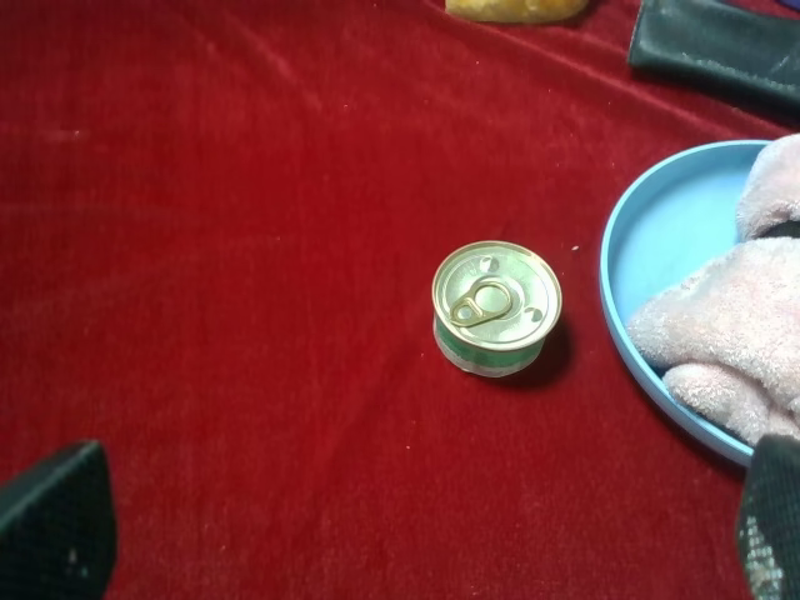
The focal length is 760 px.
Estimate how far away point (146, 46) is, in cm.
56.5
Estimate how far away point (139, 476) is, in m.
0.384
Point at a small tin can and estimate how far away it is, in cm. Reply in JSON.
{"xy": [495, 293], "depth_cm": 39.5}
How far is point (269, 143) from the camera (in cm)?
51.0
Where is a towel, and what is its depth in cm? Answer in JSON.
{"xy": [720, 330], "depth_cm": 36.9}
